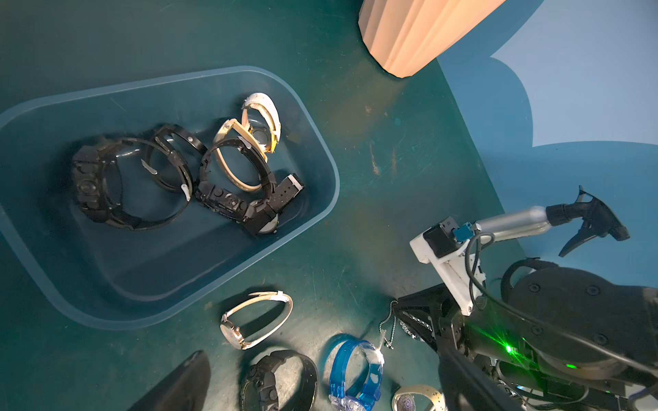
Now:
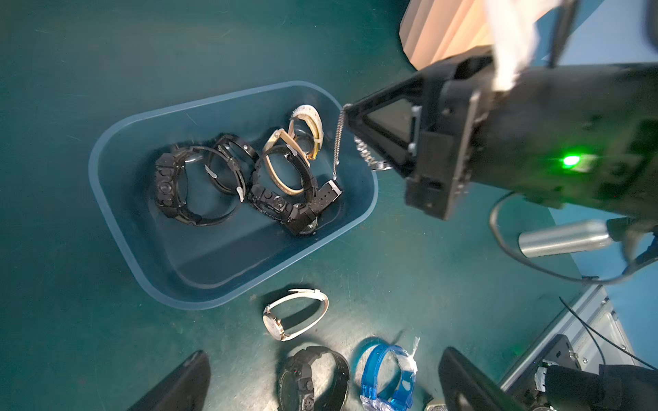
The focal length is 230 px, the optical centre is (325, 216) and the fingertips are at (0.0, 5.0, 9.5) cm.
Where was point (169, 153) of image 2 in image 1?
[90, 146]
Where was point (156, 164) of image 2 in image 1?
[74, 159]
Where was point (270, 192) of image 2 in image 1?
[220, 190]
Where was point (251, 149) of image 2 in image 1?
[197, 141]
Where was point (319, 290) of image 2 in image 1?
[282, 291]
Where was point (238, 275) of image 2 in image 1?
[189, 283]
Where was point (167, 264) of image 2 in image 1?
[99, 277]
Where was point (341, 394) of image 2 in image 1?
[309, 397]
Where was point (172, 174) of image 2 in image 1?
[96, 171]
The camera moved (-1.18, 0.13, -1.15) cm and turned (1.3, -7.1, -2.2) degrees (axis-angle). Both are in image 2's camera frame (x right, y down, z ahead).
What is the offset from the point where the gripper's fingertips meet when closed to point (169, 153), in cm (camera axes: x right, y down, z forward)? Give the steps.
Same point in image 1: (90, 146)
Lens distortion: small
Without the rotation = (90, 146) rotated by (-1.3, 7.1, 2.2) degrees = (145, 151)
Shift in x = 145 - 169 = -24 px
Pixels from centre = 145 - 325 = -180 px
Depth = (focal length · move right - pixels from centre · move ahead) / shift = (230 · (-1.18) - (-180) · (-1.15)) / (-24) = (-271.4 - 207) / (-24) = -478.4 / (-24) = 19.9 cm
Right of the camera ≈ -13.5 cm
Down from the camera ≈ -5.1 cm
Offset = (right, down, depth) - fingertips = (-13.5, -5.1, 19.9) - (0.0, 5.0, 9.5) = (-13.5, -10.1, 10.4) cm
Would the fingertips close on that exact spot? no
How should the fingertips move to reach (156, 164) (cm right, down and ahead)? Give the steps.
Same point in image 1: (74, 159)
Lens distortion: small
Without the rotation = (74, 159) rotated by (-1.3, 7.1, 2.2) degrees = (132, 163)
Shift in x = 132 - 156 = -24 px
Pixels from centre = 132 - 325 = -193 px
Depth = (focal length · move right - pixels from centre · move ahead) / shift = (230 · (-1.18) - (-193) · (-1.15)) / (-24) = (-271.4 - 221.95) / (-24) = -493.35 / (-24) = 20.6 cm
Right of the camera ≈ -15.1 cm
Down from the camera ≈ -4.4 cm
Offset = (right, down, depth) - fingertips = (-15.1, -4.4, 20.6) - (0.0, 5.0, 9.5) = (-15.1, -9.4, 11.1) cm
Would the fingertips close on that exact spot? no
